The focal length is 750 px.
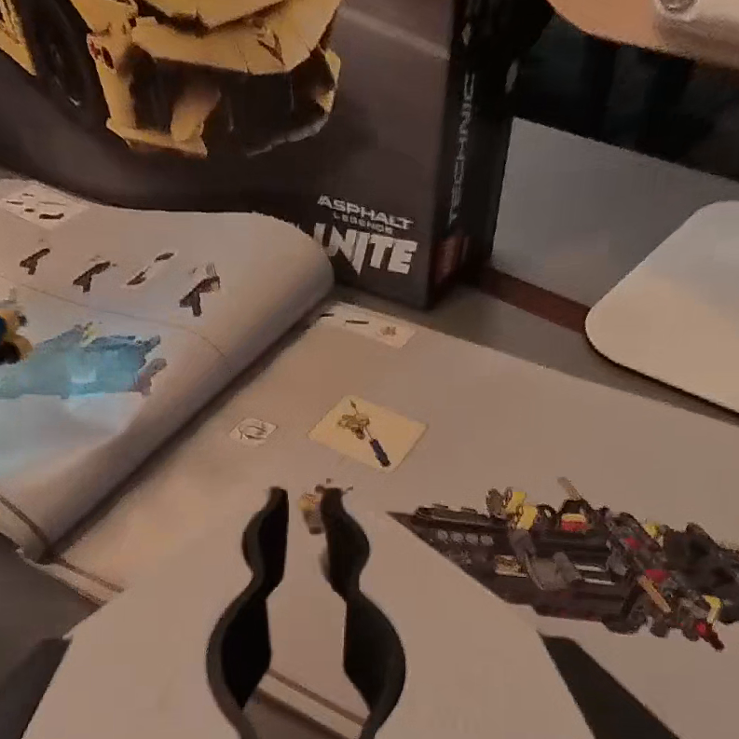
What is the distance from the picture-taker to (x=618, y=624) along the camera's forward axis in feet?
0.77

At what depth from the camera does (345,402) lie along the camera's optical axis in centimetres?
31.9

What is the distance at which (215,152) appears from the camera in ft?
1.31

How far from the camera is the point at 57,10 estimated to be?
0.41 metres

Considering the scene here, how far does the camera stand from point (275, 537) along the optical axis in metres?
0.12

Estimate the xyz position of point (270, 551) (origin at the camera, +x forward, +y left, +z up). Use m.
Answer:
(0.117, 0.016, -0.030)

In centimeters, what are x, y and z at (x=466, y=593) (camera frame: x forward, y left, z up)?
(10.1, -1.3, -3.1)

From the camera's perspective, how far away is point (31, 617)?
0.24 m

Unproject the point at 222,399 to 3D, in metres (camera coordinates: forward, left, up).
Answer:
(0.321, 0.063, -0.015)

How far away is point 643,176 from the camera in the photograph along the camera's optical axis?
0.49 metres

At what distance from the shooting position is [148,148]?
16.65 inches

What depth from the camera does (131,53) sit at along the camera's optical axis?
15.71 inches
